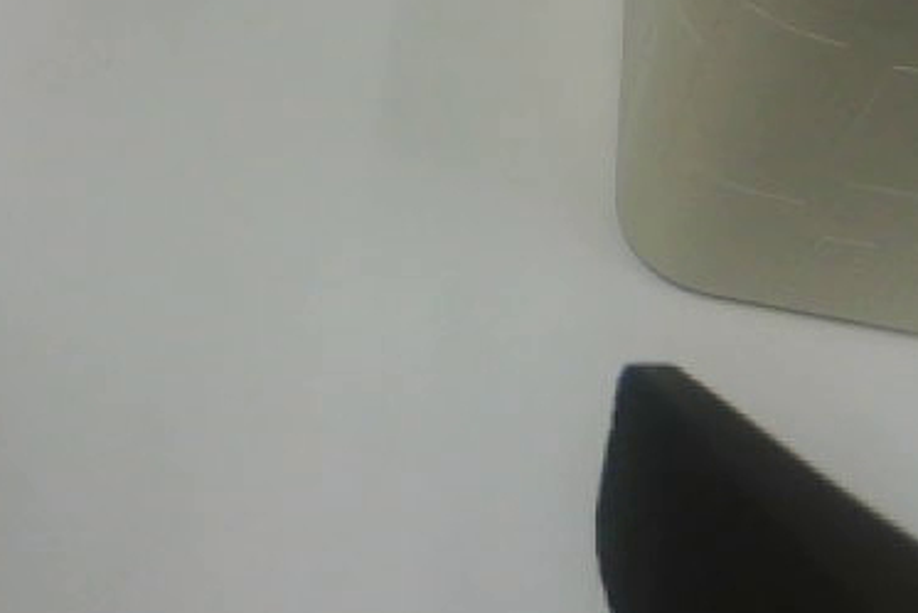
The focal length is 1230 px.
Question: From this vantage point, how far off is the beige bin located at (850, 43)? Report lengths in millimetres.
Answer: 306 mm.

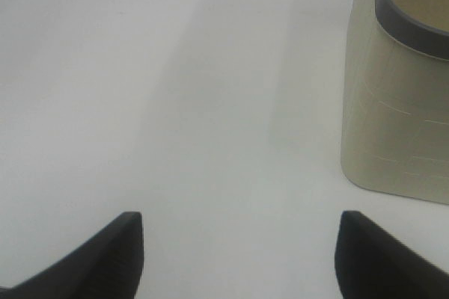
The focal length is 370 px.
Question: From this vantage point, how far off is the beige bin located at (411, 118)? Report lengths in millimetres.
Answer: 309 mm.

